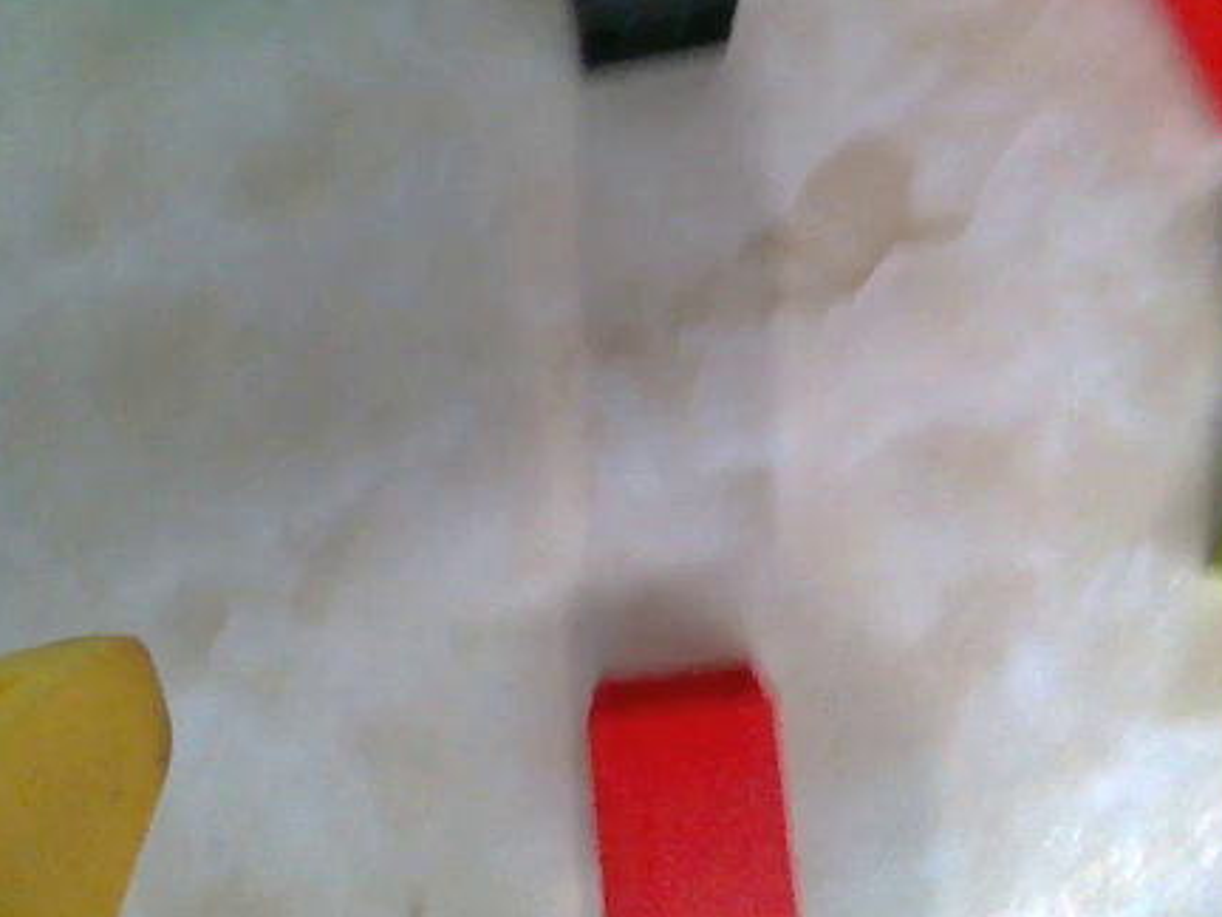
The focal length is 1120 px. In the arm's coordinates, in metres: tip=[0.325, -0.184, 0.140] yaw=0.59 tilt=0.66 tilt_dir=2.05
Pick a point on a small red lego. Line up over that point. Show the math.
Small red lego: pixel (694, 810)
Spot straight below the gripper: (650, 598)
Offset right in the picture ≈ 0.007 m
Offset up in the picture ≈ -0.031 m
Picture right, in the arm's axes = (cos(yaw), sin(yaw)) = (cos(0.59), sin(0.59)) = (0.831, 0.556)
Picture up, in the arm's axes = (-sin(yaw), cos(yaw)) = (-0.556, 0.831)
Move = offset right × picture right + offset up × picture up = 0.007 × (0.831, 0.556) + (-0.031) × (-0.556, 0.831) = (0.023, -0.022) m
Target = tip + move = (0.325, -0.184) + (0.023, -0.022) = (0.348, -0.206) m
Distance to move = √(0.023² + (-0.022)²) = 0.032 m
Lined up before the move (within 0.02 m)? 0.032 ≥ 0.02, so no
